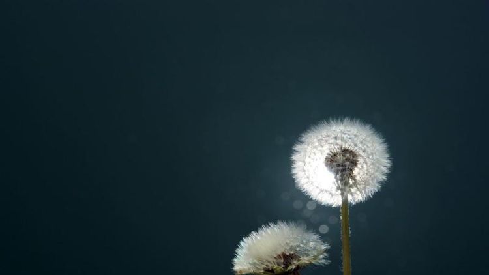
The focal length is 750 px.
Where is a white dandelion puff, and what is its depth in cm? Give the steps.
Pixel: (340, 162)
Edges: (293, 167), (388, 156)
Apparent span = sqrt((388 - 293)**2 + (167 - 156)**2) = 96 px
True span ~ 4.5 cm
Distance from the camera = focal length * true span / apparent span = 750 * 4.5 / 96 = 35.2 cm
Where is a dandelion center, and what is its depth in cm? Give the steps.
Pixel: (341, 161)
Edges: (325, 163), (358, 159)
Apparent span = sqrt((358 - 325)**2 + (163 - 159)**2) = 33 px
True span ~ 1.5 cm
Distance from the camera = focal length * true span / apparent span = 750 * 1.5 / 33 = 34.1 cm
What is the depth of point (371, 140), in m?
0.353
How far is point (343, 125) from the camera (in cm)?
36.8
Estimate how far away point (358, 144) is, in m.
0.348
